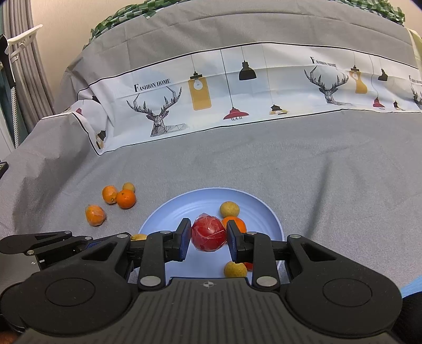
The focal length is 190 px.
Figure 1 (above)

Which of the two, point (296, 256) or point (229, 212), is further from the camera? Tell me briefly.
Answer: Point (229, 212).
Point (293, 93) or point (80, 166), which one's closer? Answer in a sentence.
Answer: Point (80, 166) is closer.
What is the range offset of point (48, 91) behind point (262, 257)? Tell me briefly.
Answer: 692 mm farther.
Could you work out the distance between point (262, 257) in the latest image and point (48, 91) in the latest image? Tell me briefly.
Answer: Approximately 1266 mm.
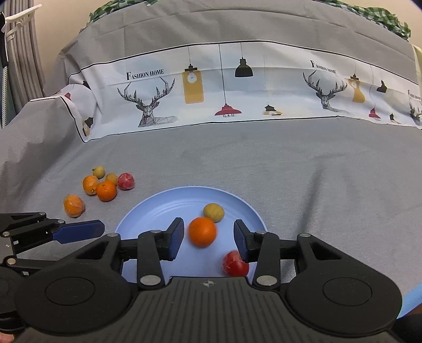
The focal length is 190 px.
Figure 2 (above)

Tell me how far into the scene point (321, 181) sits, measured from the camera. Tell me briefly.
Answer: Somewhere near 323 mm.
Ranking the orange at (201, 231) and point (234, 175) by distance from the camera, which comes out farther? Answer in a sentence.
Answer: Point (234, 175) is deeper.
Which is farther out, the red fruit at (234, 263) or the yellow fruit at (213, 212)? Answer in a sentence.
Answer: That's the yellow fruit.
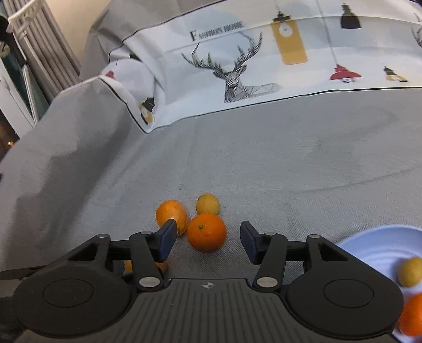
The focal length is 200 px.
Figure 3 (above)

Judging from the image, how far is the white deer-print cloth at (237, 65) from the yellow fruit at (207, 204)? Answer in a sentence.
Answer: It comes to 359 mm.
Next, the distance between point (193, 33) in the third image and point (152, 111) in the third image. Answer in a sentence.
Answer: The distance is about 217 mm.
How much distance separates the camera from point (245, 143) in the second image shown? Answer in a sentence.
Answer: The camera is 440 mm from point (245, 143) in the second image shown.
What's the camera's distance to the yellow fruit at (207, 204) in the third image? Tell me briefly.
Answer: Somewhere near 204 mm.
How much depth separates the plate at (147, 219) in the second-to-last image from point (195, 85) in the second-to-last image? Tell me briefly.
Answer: Roughly 309 mm farther from the camera.
